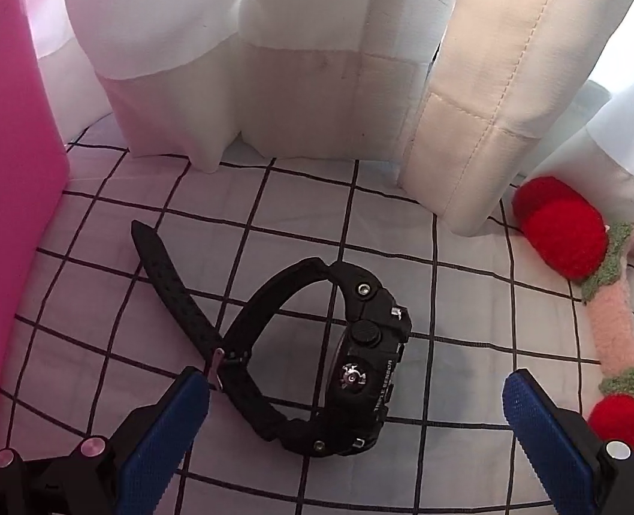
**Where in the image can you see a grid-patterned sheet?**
column 417, row 514

